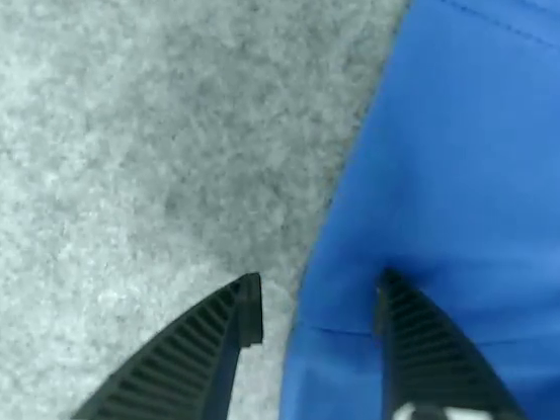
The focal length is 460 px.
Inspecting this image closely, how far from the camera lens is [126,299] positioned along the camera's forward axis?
5.21 inches

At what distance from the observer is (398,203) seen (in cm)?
11.4

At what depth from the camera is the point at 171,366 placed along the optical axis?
92 mm

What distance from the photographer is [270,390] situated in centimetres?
13.4

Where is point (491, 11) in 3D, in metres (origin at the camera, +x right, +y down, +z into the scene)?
(0.049, -0.046, 0.105)

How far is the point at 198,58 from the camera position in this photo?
11.5cm

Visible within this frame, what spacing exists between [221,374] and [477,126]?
8.2cm

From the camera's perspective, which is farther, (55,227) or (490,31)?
(55,227)

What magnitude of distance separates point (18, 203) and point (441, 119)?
11.5 cm

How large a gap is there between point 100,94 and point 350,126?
6.5 cm

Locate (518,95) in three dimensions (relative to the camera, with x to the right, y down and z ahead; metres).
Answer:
(0.057, -0.027, 0.108)

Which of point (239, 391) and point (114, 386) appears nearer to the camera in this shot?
point (114, 386)

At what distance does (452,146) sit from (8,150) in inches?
4.57

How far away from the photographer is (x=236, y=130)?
119 millimetres

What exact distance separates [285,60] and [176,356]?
7.4cm

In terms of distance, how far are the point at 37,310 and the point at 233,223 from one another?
2.55 inches

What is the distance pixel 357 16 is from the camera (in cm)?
11.0

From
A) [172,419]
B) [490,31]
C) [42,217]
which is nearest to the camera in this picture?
[172,419]

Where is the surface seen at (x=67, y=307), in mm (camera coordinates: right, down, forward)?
(-62, 28, 135)

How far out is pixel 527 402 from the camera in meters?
0.120

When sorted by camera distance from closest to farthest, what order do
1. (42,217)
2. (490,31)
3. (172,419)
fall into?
(172,419) → (490,31) → (42,217)

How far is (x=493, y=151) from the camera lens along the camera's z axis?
109mm

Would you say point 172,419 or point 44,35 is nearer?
point 172,419
